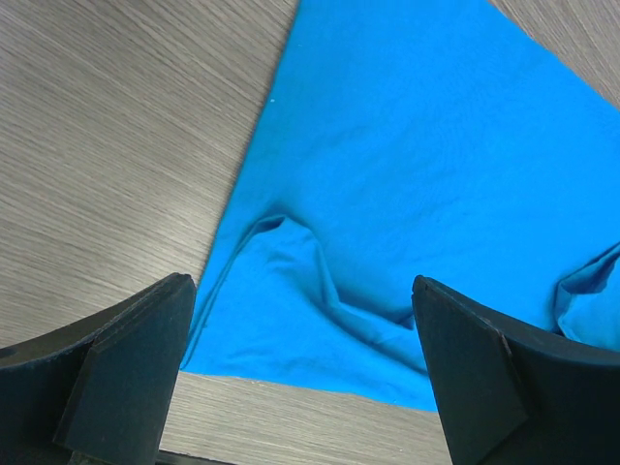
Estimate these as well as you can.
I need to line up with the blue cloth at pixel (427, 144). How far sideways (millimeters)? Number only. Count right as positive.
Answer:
+92
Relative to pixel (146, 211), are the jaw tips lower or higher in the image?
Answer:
lower
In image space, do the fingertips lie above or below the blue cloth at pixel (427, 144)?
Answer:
below
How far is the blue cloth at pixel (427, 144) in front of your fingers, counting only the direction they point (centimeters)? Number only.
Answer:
15.0
